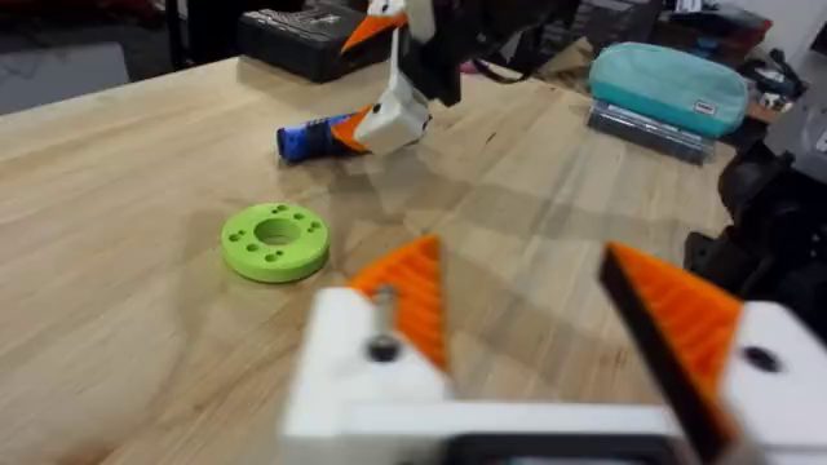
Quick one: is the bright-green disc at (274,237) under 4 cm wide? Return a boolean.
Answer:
False
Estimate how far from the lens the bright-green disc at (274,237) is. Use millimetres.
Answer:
Estimated at 421 mm.
